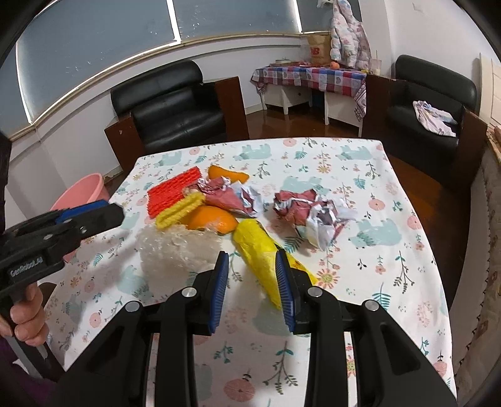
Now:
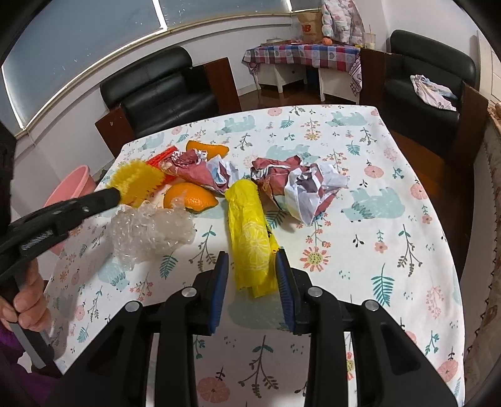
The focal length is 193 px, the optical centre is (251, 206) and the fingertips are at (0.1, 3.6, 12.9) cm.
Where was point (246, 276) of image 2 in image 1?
[270, 291]
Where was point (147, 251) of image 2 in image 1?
[178, 268]
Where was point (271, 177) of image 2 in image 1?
[295, 210]
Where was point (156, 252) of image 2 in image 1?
[187, 269]
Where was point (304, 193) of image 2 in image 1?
[322, 225]
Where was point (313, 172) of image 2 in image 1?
[330, 208]
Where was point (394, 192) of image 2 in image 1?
[393, 223]
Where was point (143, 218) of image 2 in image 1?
[176, 238]
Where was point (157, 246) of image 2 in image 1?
[188, 264]
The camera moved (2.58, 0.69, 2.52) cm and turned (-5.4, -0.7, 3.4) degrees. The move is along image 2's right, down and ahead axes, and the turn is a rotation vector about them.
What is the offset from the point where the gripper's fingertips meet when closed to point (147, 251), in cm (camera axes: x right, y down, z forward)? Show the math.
Same point in image 1: (178, 268)
Lens distortion: too large to triangulate
Depth: about 14.3 cm
Right of the camera: about -8.8 cm
Down from the camera: about 3.8 cm
Offset = (right, down, depth) - fingertips = (-8.8, 3.8, 14.3) - (0.1, 3.6, 12.9) = (-8.9, 0.2, 1.4) cm
If I closed now, would that point be between the fingertips? no
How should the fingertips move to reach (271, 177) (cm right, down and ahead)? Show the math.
Same point in image 1: (295, 210)
Lens distortion: small
Without the rotation = (295, 210) rotated by (5.4, 0.7, -3.4) degrees = (297, 189)
Shift in x = 297 - 271 = 26 px
Pixels from centre = 297 - 251 = 46 px
Depth = (focal length * move right - pixels from centre * move ahead) / shift = (193 * 2.58 - 46 * 2.52) / 26 = (497.94 - 115.92) / 26 = 382.02 / 26 = 14.7 cm
Right of the camera = (x - centre x) * depth / focal length = (271 - 251) * 14.7 / 193 = 1.5 cm
Down from the camera = (y - centre y) * depth / focal length = (177 - 206) * 14.7 / 193 = -2.2 cm
Offset = (right, down, depth) - fingertips = (1.5, -2.2, 14.7) - (0.1, 3.6, 12.9) = (1.4, -5.8, 1.8) cm
If I closed now, would that point be between the fingertips? no
